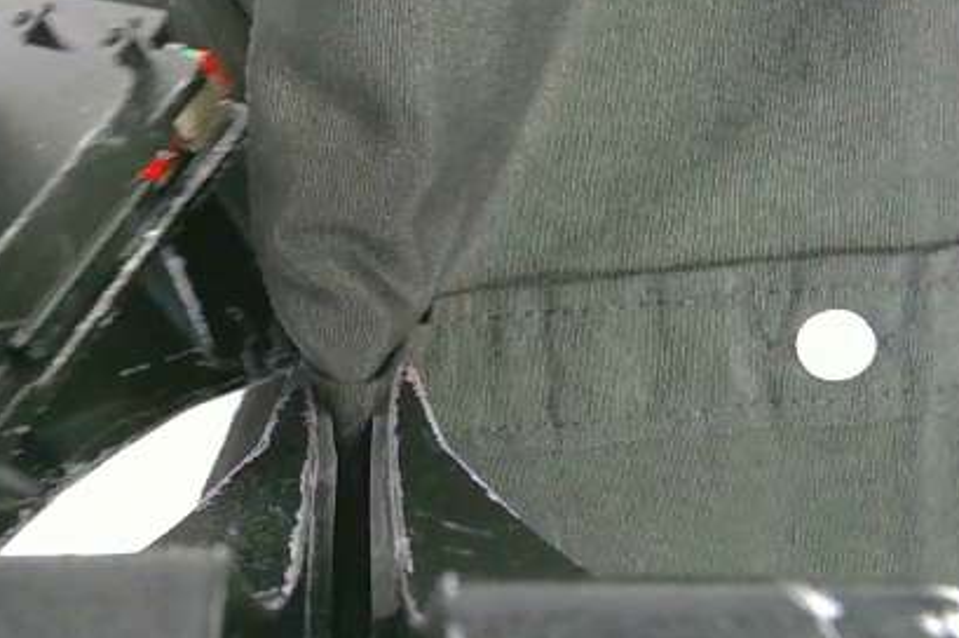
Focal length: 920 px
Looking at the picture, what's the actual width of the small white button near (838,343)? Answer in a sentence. From the image, the width of the small white button near (838,343) is estimated at 1.5 centimetres.
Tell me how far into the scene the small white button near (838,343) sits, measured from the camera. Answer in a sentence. The distance from the camera to the small white button near (838,343) is 17.9 centimetres.
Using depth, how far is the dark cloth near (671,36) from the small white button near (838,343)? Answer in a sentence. The Euclidean distance from the dark cloth near (671,36) to the small white button near (838,343) measures 6.8 centimetres.
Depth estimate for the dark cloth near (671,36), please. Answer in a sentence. Relative to the camera, the dark cloth near (671,36) sits at a depth of 17.2 centimetres.
